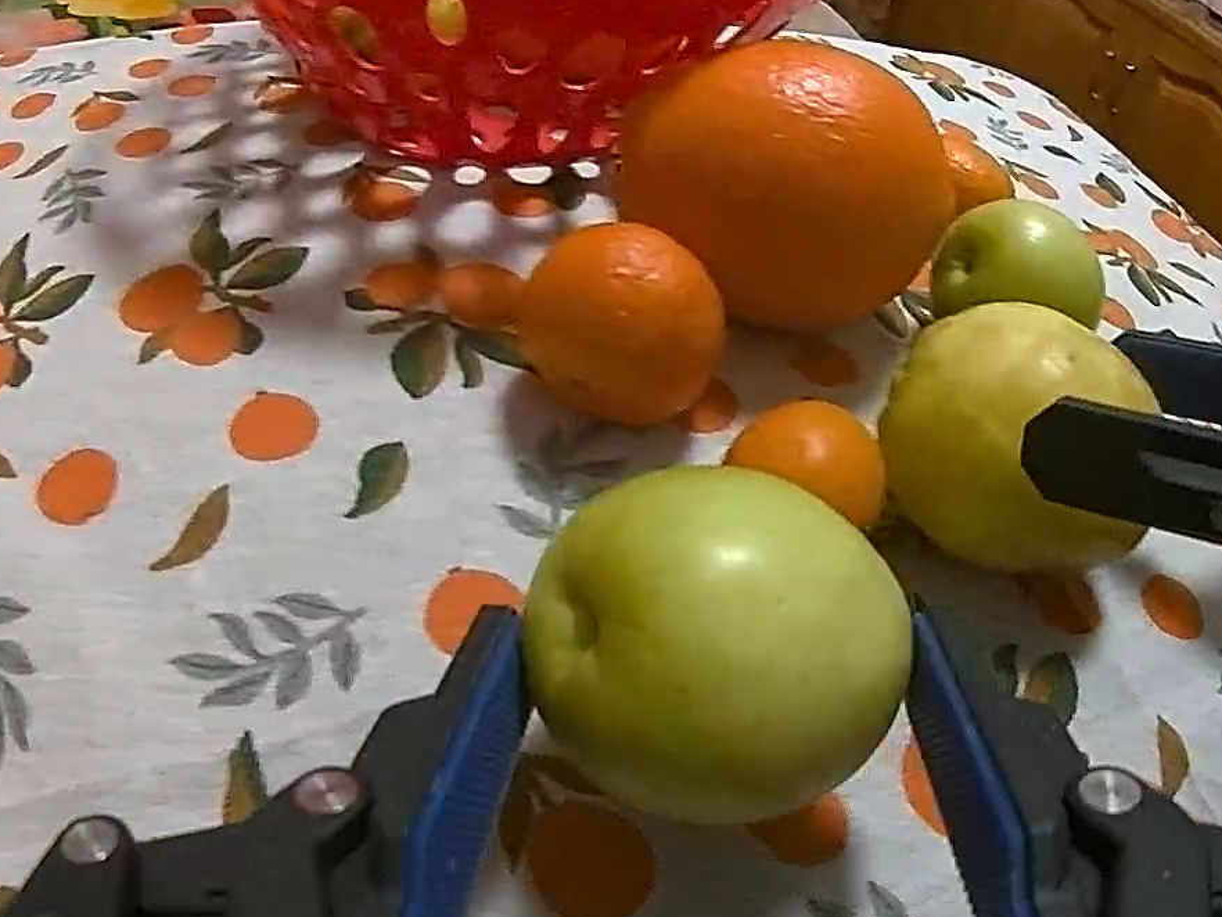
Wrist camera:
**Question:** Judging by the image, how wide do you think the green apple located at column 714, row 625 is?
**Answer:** 4.9 centimeters.

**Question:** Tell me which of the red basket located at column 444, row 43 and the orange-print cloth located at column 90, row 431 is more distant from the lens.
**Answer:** The red basket.

